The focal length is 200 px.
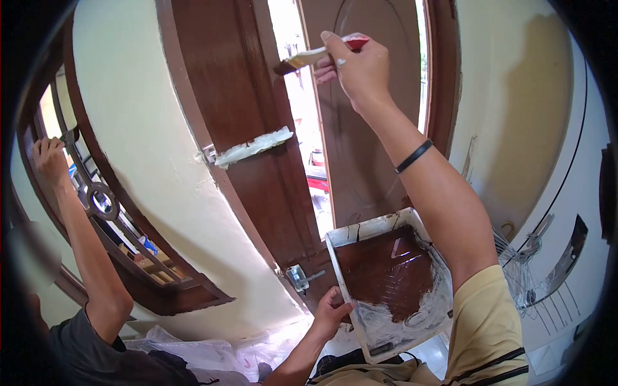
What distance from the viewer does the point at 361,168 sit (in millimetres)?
552

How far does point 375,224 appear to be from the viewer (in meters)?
0.534

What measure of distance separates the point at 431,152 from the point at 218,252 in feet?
1.997

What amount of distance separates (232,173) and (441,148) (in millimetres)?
762

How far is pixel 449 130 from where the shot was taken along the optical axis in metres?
0.627

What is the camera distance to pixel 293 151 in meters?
0.416

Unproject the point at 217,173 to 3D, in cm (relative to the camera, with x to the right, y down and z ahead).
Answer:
(-21.9, -4.6, 41.9)

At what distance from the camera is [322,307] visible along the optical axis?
37.0 cm

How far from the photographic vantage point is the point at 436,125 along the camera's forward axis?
578mm

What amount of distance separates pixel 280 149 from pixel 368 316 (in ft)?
1.345

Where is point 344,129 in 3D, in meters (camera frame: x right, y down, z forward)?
(0.075, -0.152, 0.450)

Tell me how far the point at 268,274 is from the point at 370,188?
1.630 ft

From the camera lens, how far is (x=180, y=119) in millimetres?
310

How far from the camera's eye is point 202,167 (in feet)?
1.279

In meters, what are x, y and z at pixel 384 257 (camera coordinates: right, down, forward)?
(0.215, 0.193, 0.546)

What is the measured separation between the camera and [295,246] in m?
0.602
